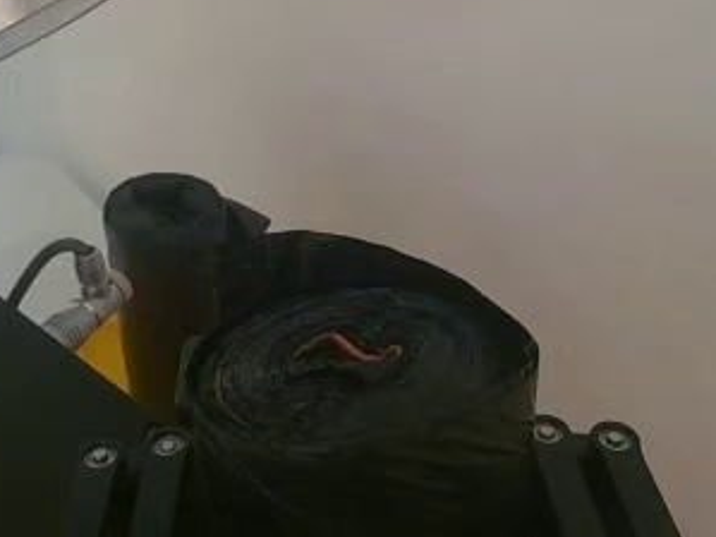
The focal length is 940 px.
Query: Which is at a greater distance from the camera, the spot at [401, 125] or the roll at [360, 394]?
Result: spot at [401, 125]
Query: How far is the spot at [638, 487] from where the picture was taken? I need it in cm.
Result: 14.2
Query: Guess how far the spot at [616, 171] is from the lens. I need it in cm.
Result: 27.0
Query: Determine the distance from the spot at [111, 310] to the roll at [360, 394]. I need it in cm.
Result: 9.5
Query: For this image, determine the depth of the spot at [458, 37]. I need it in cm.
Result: 30.2
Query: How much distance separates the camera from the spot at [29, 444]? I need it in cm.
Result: 17.2
